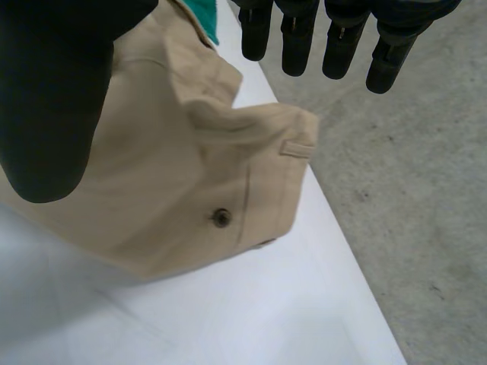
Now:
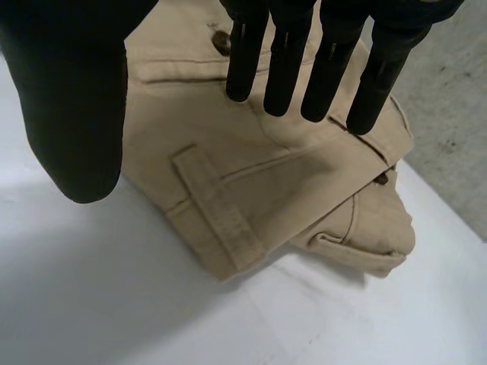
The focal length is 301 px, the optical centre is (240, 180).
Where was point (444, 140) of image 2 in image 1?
[360, 189]
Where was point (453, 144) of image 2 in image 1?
[366, 194]
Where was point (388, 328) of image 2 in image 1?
[190, 350]
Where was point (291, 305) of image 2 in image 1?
[98, 323]
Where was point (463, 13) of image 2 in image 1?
[400, 84]
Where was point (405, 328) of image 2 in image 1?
[209, 352]
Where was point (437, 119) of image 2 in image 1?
[359, 170]
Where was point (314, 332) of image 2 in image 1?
[109, 347]
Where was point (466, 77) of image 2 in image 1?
[389, 140]
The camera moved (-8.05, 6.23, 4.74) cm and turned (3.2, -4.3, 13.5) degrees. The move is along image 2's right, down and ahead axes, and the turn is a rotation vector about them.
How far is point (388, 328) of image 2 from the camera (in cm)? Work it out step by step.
In image 1: (190, 350)
Lens distortion: small
Without the rotation = (190, 350) rotated by (-3.2, 4.3, -13.5) degrees = (256, 377)
Parallax in x = 256 - 388 = -132 px
Pixels from centre = 256 - 240 = 16 px
Depth = (focal length * move right - pixels from centre * move ahead) / parallax = (301 * (-8.05) - 16 * 4.74) / (-132) = (-2423.05 - 75.84) / (-132) = -2498.89 / (-132) = 18.9 cm
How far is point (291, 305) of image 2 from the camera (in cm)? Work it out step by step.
In image 1: (98, 323)
Lens distortion: small
Without the rotation = (98, 323) rotated by (-3.2, 4.3, -13.5) degrees = (159, 367)
Parallax in x = 159 - 291 = -132 px
Pixels from centre = 159 - 240 = -81 px
Depth = (focal length * move right - pixels from centre * move ahead) / parallax = (301 * (-8.05) - (-81) * 4.74) / (-132) = (-2423.05 - (-383.94)) / (-132) = -2039.11 / (-132) = 15.4 cm
